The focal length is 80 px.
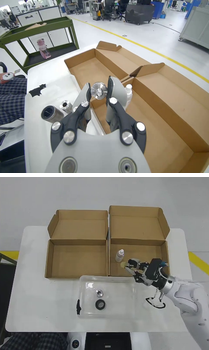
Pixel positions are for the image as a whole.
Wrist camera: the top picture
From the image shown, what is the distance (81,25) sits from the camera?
3.35 meters

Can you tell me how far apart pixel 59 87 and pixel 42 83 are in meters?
0.20

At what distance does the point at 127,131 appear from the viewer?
0.06 meters

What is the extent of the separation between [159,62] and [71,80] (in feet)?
5.49

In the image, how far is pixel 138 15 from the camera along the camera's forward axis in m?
2.63

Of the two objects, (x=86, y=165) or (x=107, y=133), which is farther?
(x=107, y=133)

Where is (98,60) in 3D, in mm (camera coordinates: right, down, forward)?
(-19, -144, 527)

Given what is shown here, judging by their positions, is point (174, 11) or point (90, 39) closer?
point (90, 39)

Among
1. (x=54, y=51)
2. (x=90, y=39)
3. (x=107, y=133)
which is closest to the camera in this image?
(x=107, y=133)

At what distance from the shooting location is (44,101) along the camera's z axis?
1.129 ft

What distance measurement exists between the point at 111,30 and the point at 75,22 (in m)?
2.25

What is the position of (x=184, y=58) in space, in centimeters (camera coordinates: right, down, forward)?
(170.9, -49.0, 143.6)

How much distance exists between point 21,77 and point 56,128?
0.96 metres

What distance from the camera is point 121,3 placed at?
3.24 meters

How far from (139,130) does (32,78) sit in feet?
2.06

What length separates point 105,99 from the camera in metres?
0.32

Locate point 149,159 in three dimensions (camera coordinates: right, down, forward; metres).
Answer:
(0.144, 0.230, 0.209)

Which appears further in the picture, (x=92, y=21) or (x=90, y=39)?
(x=92, y=21)

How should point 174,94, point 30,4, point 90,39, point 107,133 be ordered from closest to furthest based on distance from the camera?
point 107,133 → point 174,94 → point 90,39 → point 30,4

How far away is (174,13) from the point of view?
3.91 meters

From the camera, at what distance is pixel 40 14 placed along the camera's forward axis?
4.337 ft

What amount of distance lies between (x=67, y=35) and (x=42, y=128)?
2.04m

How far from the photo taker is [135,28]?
8.459ft
